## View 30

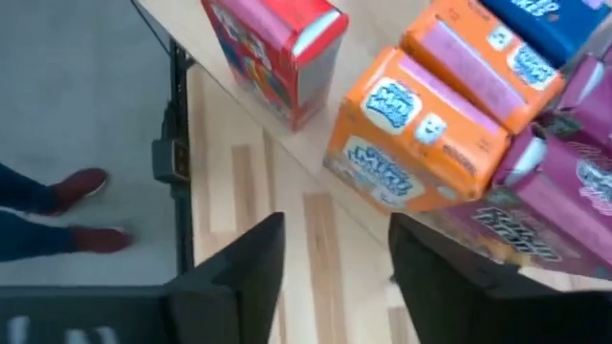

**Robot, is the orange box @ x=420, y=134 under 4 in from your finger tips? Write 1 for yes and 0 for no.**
1

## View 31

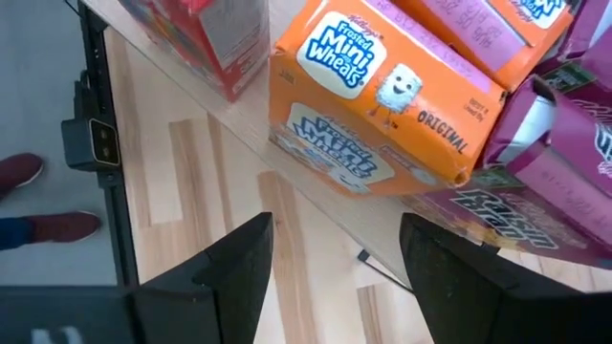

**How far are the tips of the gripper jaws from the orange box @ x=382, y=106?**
1.7 in.

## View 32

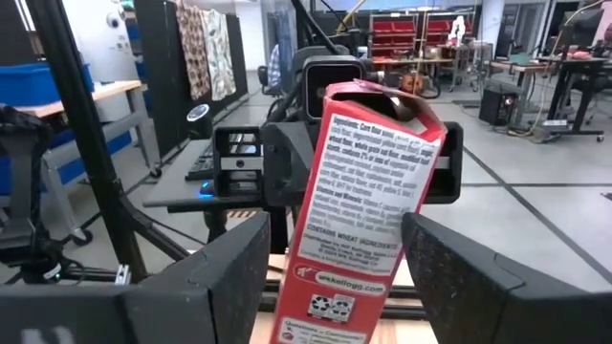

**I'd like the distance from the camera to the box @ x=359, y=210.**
4.5 in.

